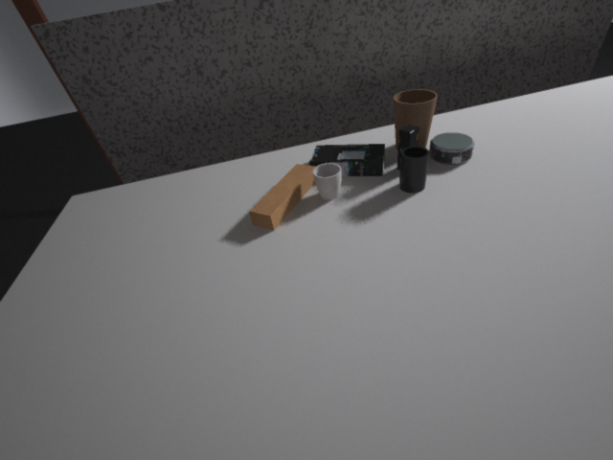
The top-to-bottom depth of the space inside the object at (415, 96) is 10.7 cm.
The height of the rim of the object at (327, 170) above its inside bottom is 4.9 cm.
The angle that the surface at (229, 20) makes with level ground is 90 degrees.
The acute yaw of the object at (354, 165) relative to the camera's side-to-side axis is 13 degrees.
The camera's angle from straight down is 50 degrees.
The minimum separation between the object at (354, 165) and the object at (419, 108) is 3.9 cm.
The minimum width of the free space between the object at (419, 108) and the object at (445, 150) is 1.2 cm.
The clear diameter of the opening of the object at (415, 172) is 4.0 cm.
